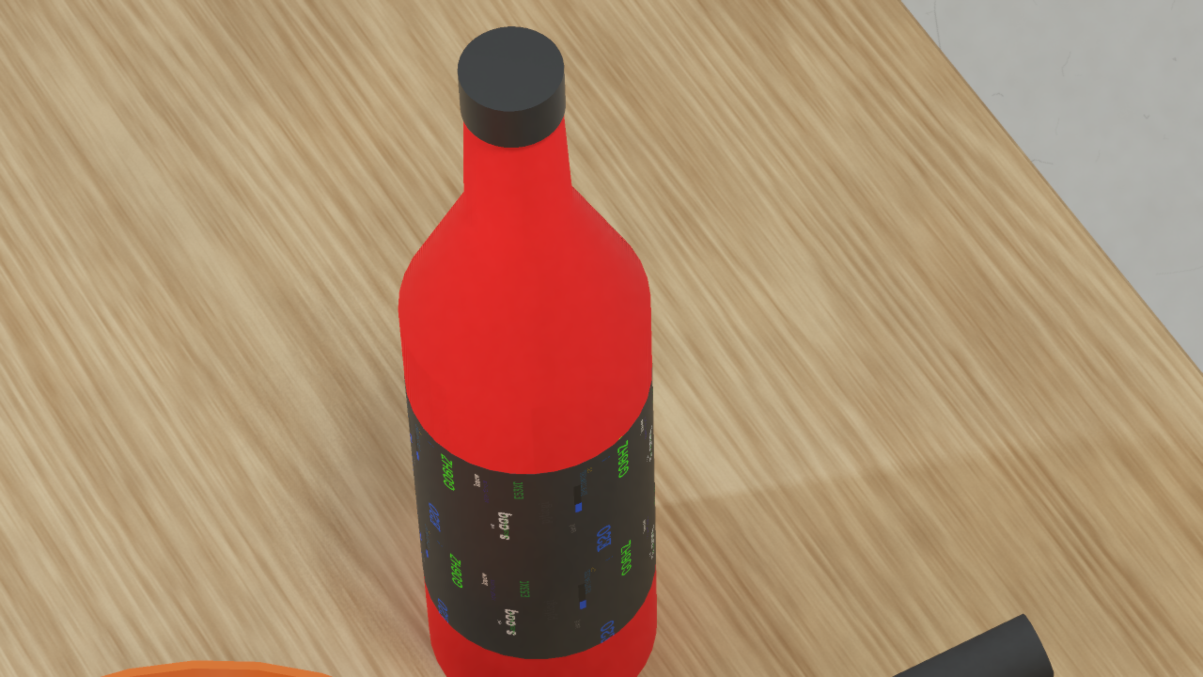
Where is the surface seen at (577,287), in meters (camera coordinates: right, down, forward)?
(-0.007, -0.015, 1.385)

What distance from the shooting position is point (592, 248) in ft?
4.55

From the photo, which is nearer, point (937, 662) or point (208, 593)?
point (937, 662)

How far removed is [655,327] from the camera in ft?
5.38

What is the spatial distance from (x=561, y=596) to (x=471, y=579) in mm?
29

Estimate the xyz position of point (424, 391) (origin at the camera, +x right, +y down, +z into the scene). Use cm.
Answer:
(-5.3, 1.6, 142.0)

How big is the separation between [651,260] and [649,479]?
0.19 m

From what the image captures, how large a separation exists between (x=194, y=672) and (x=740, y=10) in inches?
13.90

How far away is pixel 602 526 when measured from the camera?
146.7 centimetres

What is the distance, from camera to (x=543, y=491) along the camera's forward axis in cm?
143.8

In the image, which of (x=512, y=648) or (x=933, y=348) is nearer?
(x=512, y=648)

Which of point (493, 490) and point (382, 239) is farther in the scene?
point (382, 239)

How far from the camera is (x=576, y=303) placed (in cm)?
138.7

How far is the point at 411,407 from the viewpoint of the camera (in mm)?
1445

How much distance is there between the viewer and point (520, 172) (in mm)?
1343

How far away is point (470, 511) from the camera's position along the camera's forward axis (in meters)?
1.46

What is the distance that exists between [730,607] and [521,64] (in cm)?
30.7
